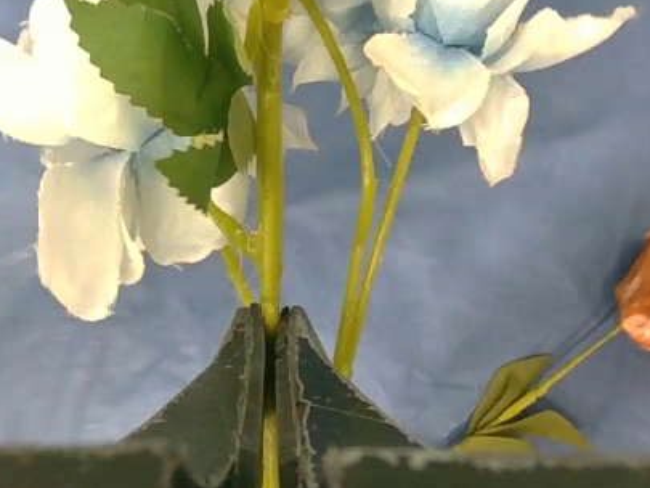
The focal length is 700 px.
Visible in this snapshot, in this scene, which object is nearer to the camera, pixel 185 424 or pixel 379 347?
pixel 185 424

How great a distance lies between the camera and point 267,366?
109 mm

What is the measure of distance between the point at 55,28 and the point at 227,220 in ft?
0.149

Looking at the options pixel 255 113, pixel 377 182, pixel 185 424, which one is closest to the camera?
pixel 185 424

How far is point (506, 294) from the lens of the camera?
26.7 cm

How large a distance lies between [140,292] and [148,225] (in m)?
0.141

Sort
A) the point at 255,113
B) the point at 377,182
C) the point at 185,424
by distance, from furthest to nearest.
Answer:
the point at 377,182, the point at 255,113, the point at 185,424

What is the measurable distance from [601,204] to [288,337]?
18.5cm

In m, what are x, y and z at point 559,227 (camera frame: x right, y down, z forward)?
(0.088, -0.006, 0.267)

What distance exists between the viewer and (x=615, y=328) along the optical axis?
0.265 metres

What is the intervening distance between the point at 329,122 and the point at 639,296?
12.6cm

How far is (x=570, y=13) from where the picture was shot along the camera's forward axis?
0.266 m

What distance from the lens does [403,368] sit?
10.58 inches

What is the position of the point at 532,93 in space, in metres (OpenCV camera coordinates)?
(0.078, -0.057, 0.267)

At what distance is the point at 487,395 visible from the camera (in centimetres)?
26.7

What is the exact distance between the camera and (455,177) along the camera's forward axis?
0.268 m

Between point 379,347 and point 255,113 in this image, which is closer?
point 255,113

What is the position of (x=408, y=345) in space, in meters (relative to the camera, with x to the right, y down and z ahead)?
(0.031, 0.039, 0.269)

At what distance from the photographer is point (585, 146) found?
0.875 ft

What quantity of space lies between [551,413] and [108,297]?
7.50 inches

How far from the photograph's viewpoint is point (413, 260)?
0.268m

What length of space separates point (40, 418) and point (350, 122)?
169mm

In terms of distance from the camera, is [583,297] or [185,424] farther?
[583,297]
